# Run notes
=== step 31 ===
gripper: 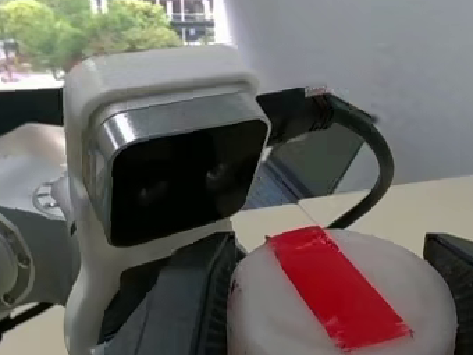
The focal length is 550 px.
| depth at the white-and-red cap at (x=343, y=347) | 7 centimeters |
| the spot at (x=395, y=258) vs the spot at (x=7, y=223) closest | the spot at (x=395, y=258) |
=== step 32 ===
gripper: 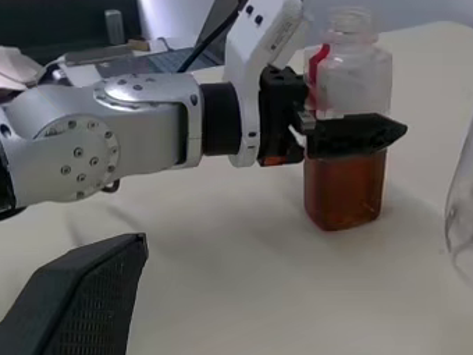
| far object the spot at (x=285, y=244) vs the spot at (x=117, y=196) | the spot at (x=117, y=196) |
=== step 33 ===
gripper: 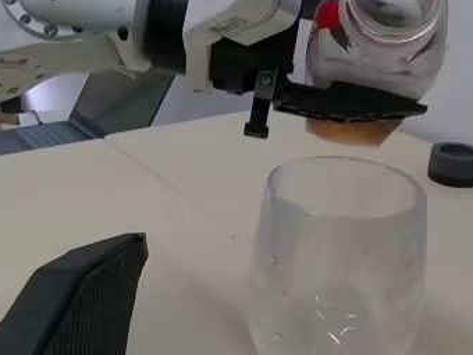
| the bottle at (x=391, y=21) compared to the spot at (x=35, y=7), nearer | the bottle at (x=391, y=21) |
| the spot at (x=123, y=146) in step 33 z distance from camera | 72 centimeters |
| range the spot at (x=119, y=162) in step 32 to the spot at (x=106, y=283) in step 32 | 25 centimeters |
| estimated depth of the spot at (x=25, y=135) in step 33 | 102 centimeters |
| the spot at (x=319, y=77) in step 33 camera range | 25 centimeters |
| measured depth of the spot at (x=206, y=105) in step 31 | 13 centimeters |
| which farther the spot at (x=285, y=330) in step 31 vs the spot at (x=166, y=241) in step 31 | the spot at (x=166, y=241) in step 31 |
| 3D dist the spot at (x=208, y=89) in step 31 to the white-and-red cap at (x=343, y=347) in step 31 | 7 centimeters |
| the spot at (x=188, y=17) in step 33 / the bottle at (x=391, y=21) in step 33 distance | 8 centimeters |
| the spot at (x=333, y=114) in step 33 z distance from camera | 25 centimeters |
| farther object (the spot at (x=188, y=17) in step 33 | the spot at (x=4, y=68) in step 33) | the spot at (x=4, y=68) in step 33 |
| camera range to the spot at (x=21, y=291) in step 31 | 23 centimeters |
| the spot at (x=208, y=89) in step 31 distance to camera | 13 centimeters |
